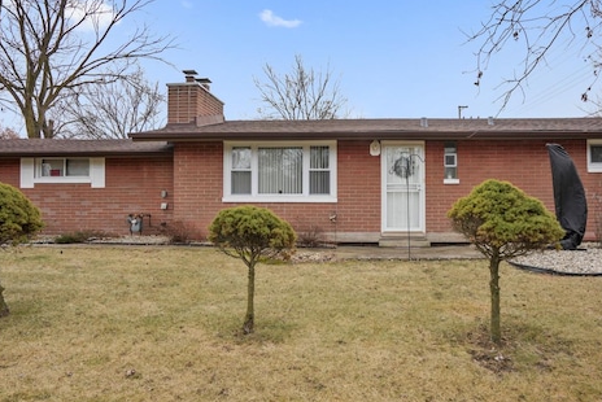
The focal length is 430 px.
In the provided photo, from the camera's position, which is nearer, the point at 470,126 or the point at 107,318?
the point at 107,318

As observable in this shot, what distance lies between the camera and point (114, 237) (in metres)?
12.0

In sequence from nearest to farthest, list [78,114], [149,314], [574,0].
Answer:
[574,0] → [149,314] → [78,114]

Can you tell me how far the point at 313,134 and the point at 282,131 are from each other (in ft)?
2.73

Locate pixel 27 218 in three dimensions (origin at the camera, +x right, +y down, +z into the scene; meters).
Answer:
(-3.14, 0.20, 5.32)

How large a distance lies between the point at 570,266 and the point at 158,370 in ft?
21.9

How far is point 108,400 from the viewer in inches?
131

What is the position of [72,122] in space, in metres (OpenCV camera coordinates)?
(-14.61, -5.08, 29.13)

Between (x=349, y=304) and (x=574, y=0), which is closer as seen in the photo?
(x=574, y=0)

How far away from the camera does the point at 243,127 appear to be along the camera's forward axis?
12.3 m

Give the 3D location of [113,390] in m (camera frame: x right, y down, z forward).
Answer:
(-1.42, 1.46, 3.48)

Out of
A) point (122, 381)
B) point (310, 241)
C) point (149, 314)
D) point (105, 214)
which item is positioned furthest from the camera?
point (105, 214)

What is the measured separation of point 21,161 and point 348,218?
30.9 feet

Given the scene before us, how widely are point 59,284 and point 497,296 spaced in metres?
6.11

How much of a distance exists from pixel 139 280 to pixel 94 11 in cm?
2025

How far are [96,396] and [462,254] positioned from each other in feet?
23.6

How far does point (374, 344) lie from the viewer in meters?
4.19

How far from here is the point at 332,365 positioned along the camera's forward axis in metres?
3.78

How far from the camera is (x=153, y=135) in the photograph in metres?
11.0

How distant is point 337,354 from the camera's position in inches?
157

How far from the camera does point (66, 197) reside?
12.7 metres

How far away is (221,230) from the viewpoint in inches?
177

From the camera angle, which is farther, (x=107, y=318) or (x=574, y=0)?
(x=107, y=318)
